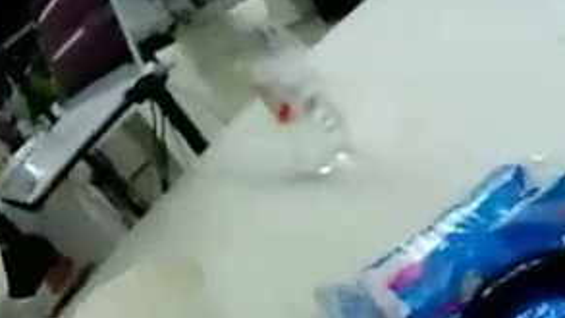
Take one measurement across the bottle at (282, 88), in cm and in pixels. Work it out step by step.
Physical size ≈ 5.3 cm
Edge pixels: (262, 100), (314, 71)
Apparent size = √((314 − 262)² + (100 − 71)²) = 60 px
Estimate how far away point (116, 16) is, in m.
0.488
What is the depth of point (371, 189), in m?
0.343
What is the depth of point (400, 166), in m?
0.344
